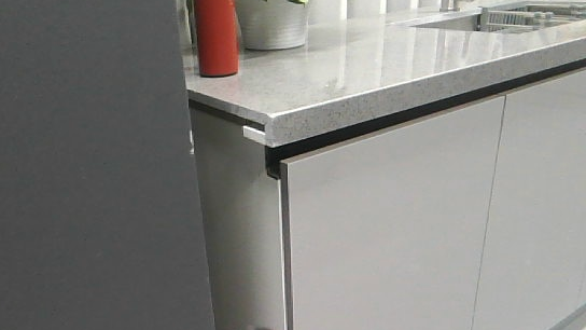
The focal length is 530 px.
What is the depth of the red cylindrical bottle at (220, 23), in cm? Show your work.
Actual size ≈ 6.7 cm
Edge pixels: (196, 25), (235, 22)
Size in the image = √((235 - 196)² + (25 - 22)²) = 39 px
Depth = focal length × actual size / size in the image = 530 × 6.7 / 39 = 91.1 cm
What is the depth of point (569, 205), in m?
1.255
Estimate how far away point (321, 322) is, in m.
0.873
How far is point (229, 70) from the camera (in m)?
0.913
